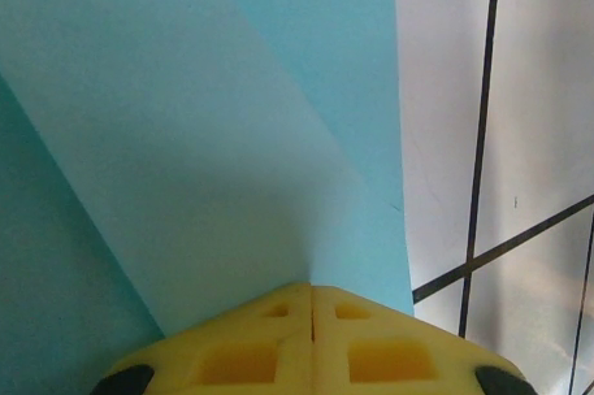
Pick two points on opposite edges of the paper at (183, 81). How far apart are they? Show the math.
Real span: about 3.3 cm
Endpoints: (67, 177), (251, 25)
Span in the image = sqrt((251 - 67)^2 + (177 - 25)^2) = 239 px
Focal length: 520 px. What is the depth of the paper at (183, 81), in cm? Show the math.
Depth = focal length * real span / span in the image = 520 * 3.3 / 239 = 7.2 cm
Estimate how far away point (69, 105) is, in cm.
6.1
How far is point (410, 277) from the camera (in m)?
0.117
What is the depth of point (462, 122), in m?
0.124
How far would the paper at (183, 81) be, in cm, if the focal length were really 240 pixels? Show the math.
Depth = focal length * real span / span in the image = 240 * 3.3 / 239 = 3.3 cm
